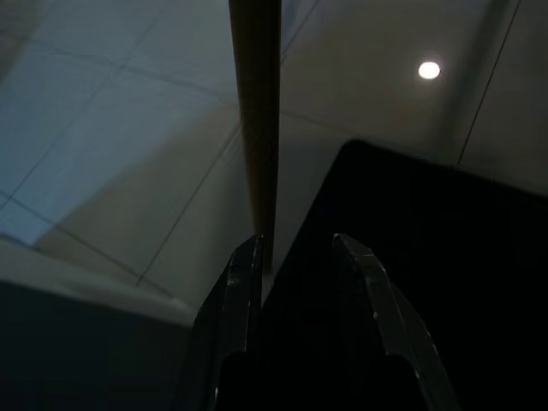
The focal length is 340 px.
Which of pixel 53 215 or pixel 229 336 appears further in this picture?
pixel 53 215

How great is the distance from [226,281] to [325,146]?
84.6cm

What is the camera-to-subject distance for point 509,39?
3.067 ft

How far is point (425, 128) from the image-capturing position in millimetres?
870

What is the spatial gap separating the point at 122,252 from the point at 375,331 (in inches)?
34.92

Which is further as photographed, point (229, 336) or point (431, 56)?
point (431, 56)

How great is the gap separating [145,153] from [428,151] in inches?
29.40

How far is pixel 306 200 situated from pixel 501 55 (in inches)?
26.53

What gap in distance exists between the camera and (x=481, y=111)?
867 mm

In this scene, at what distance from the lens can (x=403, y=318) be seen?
2.87 inches

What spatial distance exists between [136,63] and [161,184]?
0.494m

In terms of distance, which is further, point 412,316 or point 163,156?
point 163,156

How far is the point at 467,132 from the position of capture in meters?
0.852

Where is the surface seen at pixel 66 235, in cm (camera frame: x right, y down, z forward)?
(-55.8, 7.8, 89.3)

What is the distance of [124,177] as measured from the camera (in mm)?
913

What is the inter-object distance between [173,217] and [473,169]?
743 mm

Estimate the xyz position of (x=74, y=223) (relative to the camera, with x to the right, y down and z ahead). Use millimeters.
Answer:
(-539, 49, 901)

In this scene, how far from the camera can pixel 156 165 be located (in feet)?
2.988

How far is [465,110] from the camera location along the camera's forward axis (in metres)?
0.876

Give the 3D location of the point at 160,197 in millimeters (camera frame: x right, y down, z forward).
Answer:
(-299, -22, 878)

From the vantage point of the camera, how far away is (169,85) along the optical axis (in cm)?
104.0
